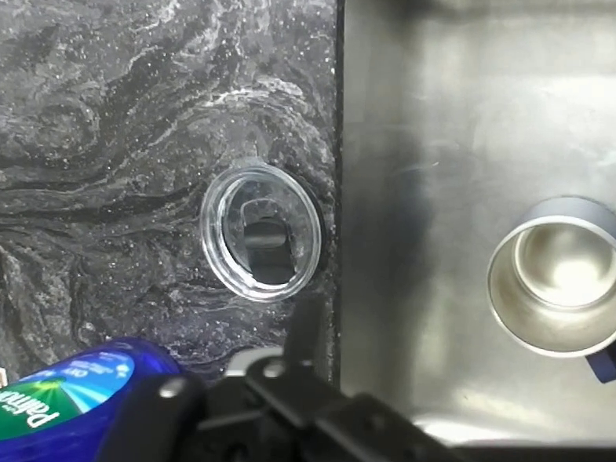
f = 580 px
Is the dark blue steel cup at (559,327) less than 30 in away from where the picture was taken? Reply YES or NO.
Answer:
YES
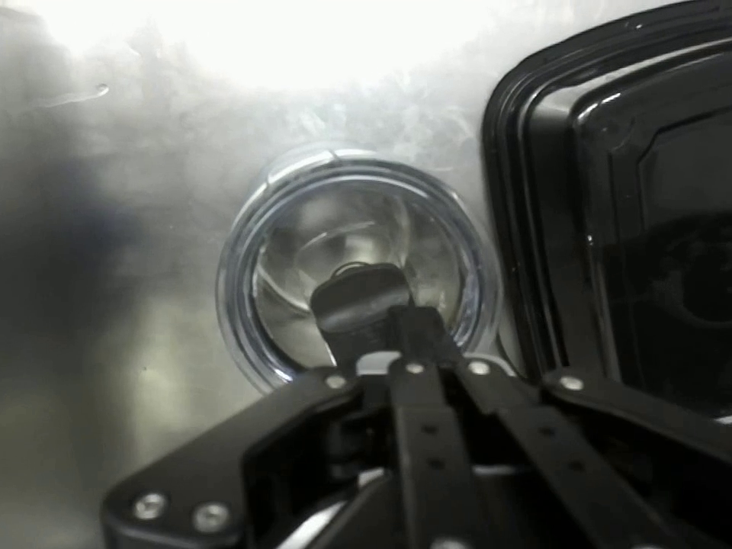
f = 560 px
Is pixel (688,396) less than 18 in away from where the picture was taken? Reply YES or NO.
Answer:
YES
